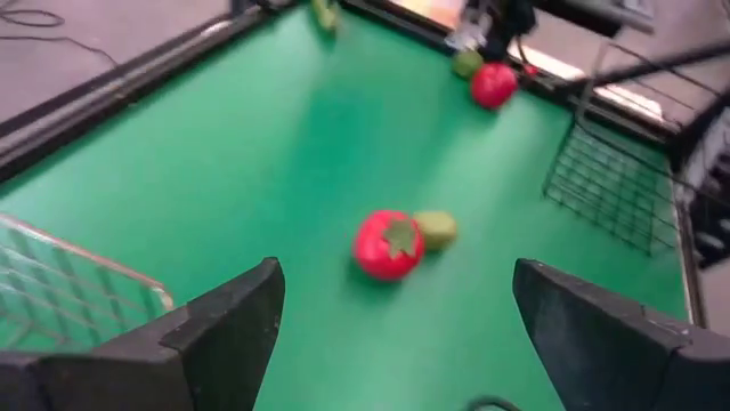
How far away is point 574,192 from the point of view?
21.59 inches

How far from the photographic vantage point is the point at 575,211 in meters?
0.523

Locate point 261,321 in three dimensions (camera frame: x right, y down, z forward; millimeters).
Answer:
(-25, 27, 88)

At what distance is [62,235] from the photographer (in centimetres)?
34.5

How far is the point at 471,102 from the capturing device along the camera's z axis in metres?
0.637

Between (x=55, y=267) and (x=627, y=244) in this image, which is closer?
(x=55, y=267)

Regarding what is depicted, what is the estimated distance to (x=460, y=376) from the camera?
34.3 centimetres

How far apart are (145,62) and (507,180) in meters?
0.530

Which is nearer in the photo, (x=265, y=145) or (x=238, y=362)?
(x=238, y=362)

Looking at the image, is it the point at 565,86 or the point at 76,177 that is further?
the point at 565,86

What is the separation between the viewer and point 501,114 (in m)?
0.634

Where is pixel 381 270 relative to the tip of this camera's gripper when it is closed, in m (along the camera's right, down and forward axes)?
(0.002, 0.038, 0.236)

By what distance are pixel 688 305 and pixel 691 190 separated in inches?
8.51

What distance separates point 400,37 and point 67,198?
1.989ft

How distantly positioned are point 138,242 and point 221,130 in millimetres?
174

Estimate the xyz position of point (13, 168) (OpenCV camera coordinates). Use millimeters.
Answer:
(-356, -40, 367)

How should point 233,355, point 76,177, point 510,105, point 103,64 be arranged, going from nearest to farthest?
point 233,355
point 76,177
point 510,105
point 103,64

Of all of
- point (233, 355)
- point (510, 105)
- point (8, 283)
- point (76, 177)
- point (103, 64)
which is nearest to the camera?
point (233, 355)

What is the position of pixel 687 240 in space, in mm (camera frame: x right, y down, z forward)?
(465, 46, 532)

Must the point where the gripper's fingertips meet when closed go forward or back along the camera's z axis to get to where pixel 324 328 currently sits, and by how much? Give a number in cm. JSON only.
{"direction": "forward", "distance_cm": 23.4}

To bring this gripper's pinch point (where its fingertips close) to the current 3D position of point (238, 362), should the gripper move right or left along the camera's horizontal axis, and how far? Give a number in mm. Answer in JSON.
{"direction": "left", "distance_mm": 37}

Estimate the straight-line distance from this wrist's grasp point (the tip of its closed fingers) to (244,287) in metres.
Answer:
0.046

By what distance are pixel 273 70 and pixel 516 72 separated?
45.4 centimetres

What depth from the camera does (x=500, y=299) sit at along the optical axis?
1.313 feet

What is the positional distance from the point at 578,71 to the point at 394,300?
0.699m

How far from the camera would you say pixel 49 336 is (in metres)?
0.296

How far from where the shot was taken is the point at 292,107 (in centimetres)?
52.3
